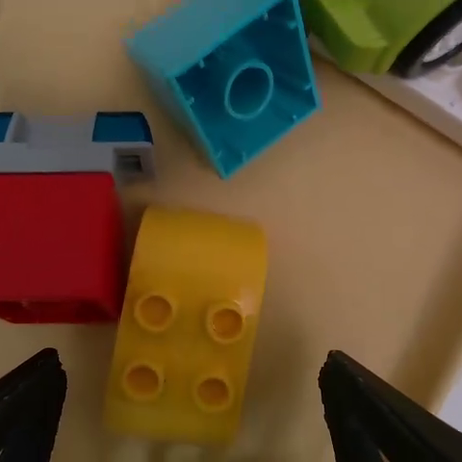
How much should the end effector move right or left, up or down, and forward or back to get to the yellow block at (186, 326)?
left by 0.1 cm, up by 1.5 cm, back by 0.1 cm
